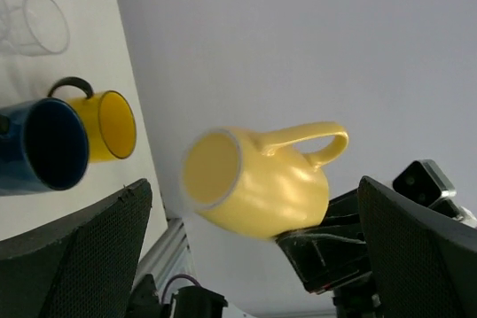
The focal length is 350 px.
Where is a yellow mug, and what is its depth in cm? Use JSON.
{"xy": [246, 180], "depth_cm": 22.0}
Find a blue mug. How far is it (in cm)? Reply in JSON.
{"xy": [34, 142], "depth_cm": 35.9}
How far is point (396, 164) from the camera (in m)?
0.72
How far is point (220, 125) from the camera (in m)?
0.76
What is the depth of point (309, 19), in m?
0.69
